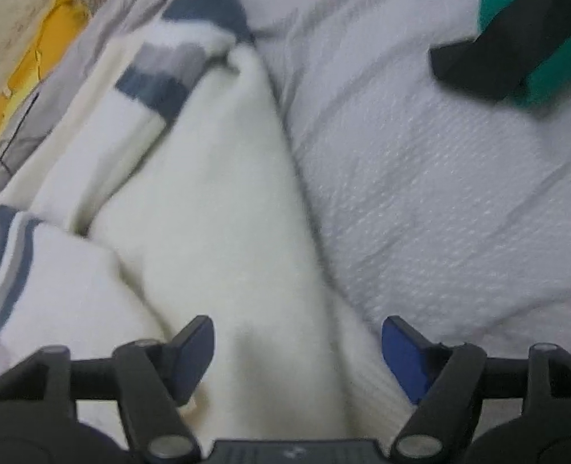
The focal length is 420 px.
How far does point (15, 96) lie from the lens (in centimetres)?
80.9

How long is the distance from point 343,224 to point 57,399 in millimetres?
183

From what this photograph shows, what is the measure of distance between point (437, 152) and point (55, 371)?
0.654 ft

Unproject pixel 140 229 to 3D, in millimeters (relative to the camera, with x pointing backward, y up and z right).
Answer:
(-327, 2, -117)

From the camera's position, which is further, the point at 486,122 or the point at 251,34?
the point at 251,34

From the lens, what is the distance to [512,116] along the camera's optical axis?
0.190m

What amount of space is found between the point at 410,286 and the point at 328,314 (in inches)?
1.80

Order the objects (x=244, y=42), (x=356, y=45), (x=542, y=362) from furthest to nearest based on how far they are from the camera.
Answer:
(x=244, y=42)
(x=356, y=45)
(x=542, y=362)

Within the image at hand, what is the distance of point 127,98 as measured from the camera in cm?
40.4

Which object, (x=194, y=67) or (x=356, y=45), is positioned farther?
(x=194, y=67)

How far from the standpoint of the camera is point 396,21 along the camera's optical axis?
261 millimetres

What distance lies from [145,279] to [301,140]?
0.148m

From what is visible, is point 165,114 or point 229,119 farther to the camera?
point 165,114

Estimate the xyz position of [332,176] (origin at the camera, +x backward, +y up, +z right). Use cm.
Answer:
(-24.6, 3.3, 2.7)

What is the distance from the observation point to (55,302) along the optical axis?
0.331 metres

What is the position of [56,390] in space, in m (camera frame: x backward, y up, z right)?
(-0.068, -0.030, -0.044)

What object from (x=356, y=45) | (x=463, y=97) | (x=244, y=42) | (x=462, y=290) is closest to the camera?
(x=462, y=290)

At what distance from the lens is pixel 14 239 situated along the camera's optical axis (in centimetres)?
43.2

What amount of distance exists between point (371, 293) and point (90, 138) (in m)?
0.358

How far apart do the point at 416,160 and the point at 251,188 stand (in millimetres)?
103

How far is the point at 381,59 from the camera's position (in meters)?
0.256

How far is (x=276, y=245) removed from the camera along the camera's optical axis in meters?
0.239

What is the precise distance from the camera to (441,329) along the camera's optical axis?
174 mm
